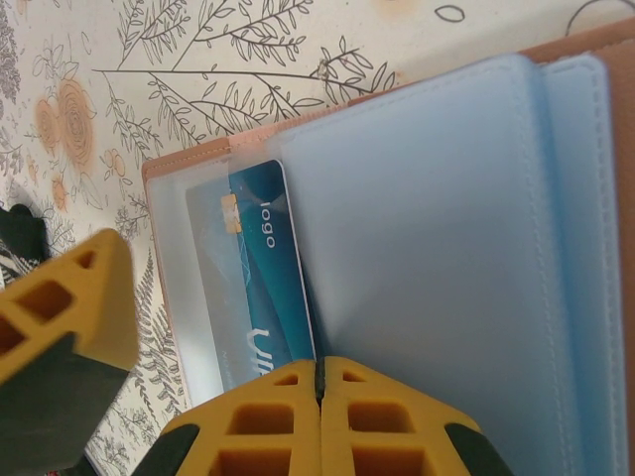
How far are the fingers' ends from the blue VIP card at (239, 217)?
(1) 15 millimeters (2) 48 millimeters (3) 27 millimeters (4) 85 millimeters
2
